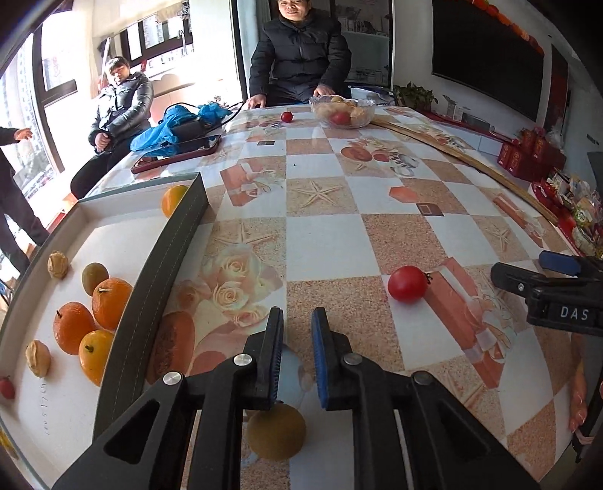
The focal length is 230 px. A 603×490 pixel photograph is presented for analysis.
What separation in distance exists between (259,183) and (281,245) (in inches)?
3.78

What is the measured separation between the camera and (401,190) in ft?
0.712

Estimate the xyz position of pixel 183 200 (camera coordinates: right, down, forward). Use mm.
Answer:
(-88, -45, 162)

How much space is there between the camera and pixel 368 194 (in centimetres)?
21.1

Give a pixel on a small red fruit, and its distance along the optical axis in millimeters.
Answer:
(287,117), 384 millimeters

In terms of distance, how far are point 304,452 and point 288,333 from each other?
0.218 ft

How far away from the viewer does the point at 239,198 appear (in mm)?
213

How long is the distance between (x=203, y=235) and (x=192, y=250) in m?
0.017

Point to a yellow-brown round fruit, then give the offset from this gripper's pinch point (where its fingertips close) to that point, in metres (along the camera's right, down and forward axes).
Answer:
(277, 431), offset (-0.007, 0.034, -0.058)

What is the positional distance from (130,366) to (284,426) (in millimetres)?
88

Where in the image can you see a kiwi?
(94,278)

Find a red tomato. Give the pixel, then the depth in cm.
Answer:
(407, 283), 12.2 cm

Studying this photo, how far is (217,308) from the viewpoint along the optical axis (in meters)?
0.136

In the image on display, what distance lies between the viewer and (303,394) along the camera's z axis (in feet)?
0.331

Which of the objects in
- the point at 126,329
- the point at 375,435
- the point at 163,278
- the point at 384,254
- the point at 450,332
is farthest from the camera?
the point at 384,254

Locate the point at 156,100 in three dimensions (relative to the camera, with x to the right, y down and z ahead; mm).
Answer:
(-1038, -1170, 1190)

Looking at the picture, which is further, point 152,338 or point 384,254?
point 384,254

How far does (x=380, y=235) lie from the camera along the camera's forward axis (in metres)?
0.173

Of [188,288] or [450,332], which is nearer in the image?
[450,332]

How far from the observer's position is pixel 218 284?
14.8 centimetres

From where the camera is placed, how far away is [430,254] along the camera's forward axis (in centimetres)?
15.8

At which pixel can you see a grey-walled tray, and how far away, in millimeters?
(166,256), 141 millimeters
